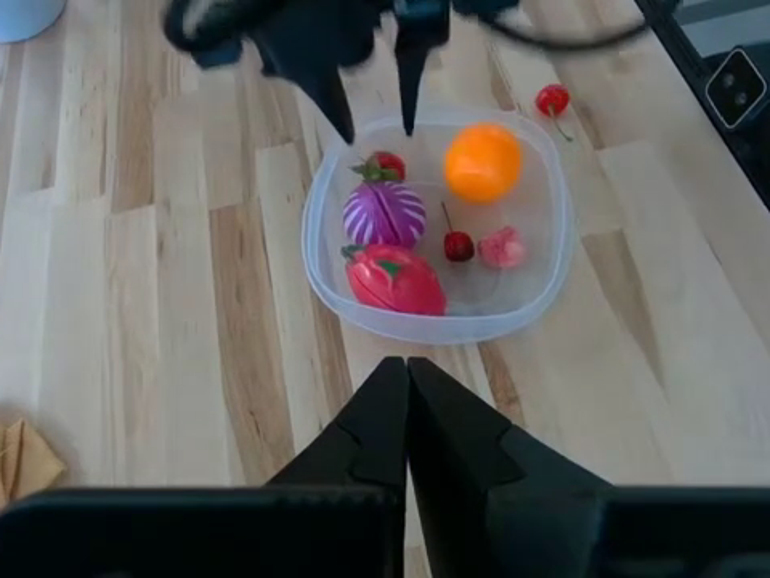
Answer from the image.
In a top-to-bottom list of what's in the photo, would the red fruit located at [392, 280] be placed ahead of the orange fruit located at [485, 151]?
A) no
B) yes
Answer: A
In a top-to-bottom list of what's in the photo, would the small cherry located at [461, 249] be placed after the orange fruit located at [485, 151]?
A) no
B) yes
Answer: B
